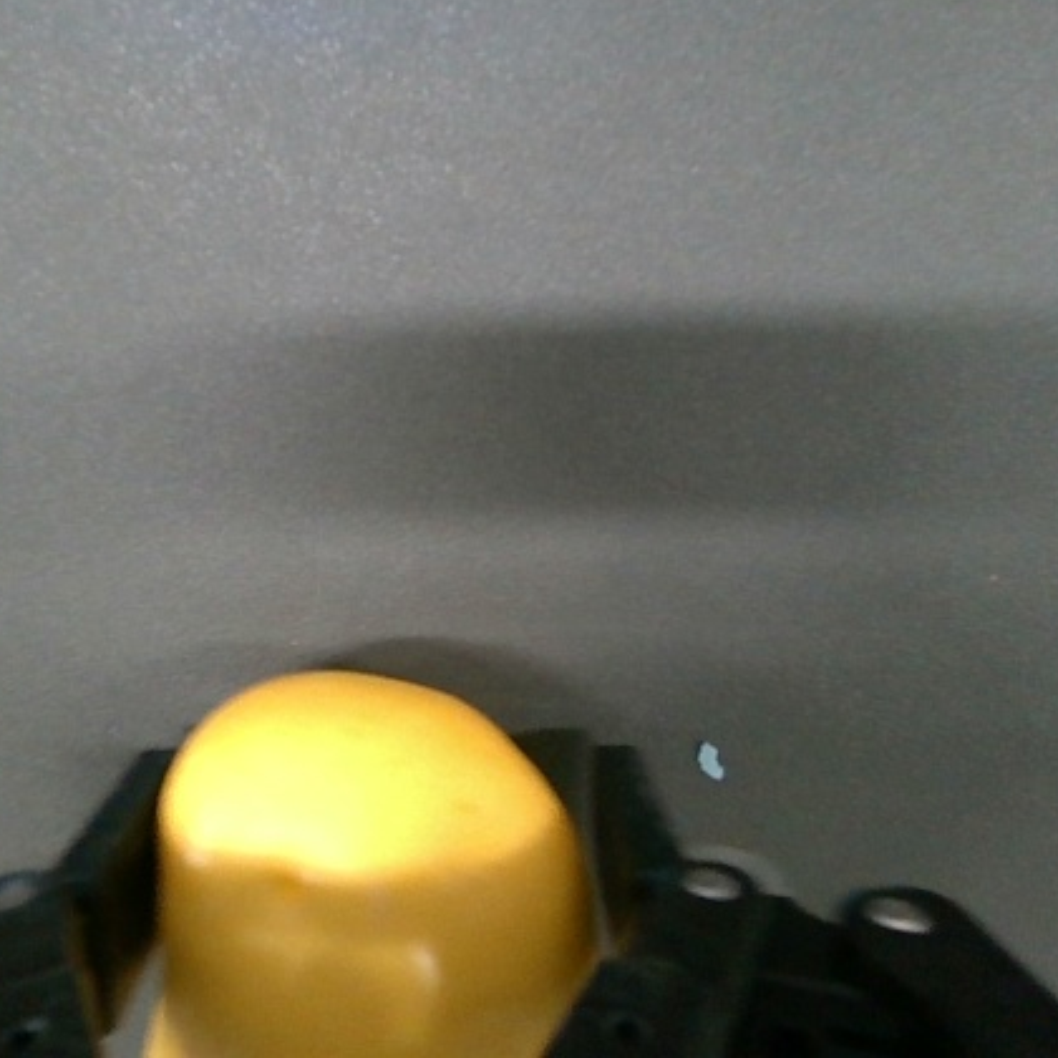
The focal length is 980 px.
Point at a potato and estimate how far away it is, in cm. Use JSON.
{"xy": [371, 857], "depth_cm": 11.6}
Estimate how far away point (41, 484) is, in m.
0.15
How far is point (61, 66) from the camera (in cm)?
13.8
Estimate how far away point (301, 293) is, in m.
0.14
